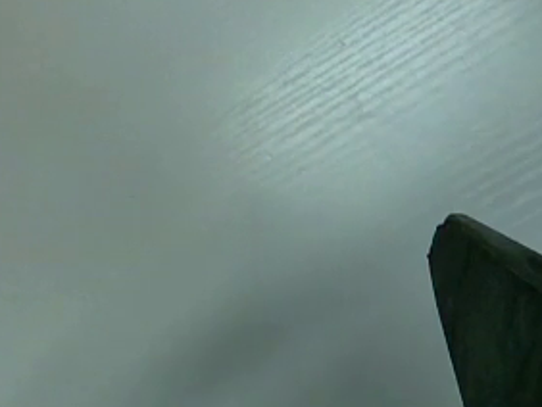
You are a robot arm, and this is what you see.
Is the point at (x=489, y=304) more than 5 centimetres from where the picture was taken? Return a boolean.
true

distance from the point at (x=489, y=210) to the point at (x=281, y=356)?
10.4 centimetres

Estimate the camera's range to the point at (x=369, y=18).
31.1 centimetres

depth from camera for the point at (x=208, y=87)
32.1 centimetres

